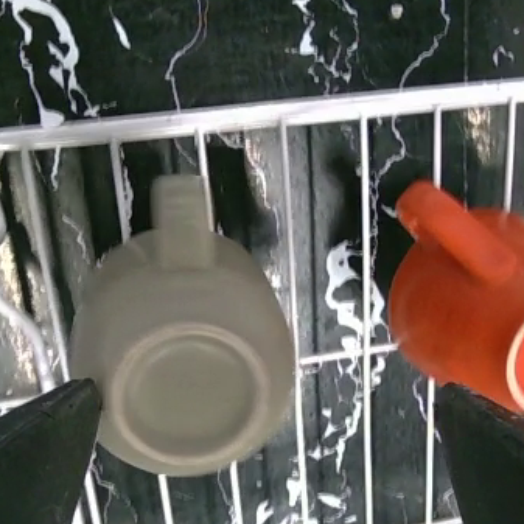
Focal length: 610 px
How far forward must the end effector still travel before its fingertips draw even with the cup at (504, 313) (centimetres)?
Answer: Estimated 2.6 cm.
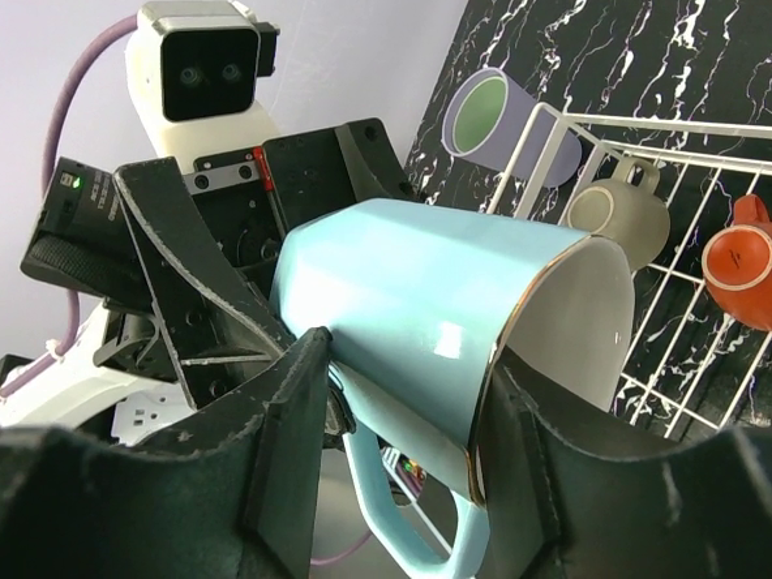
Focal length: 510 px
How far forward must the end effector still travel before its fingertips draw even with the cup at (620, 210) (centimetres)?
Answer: Estimated 18.2 cm.
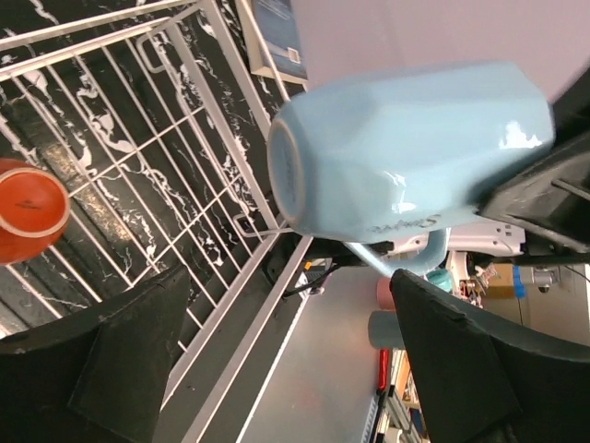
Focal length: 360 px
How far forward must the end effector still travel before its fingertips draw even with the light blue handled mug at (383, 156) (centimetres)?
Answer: Estimated 1.9 cm.
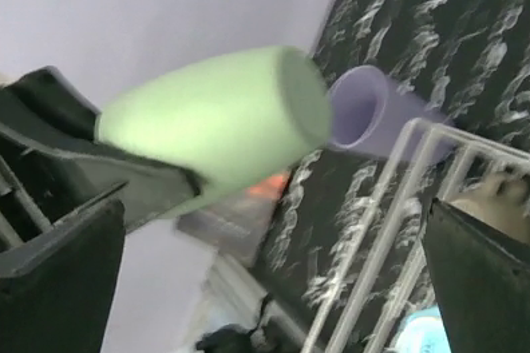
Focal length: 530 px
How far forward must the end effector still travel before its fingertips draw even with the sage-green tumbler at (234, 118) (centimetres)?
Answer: Estimated 8.2 cm.
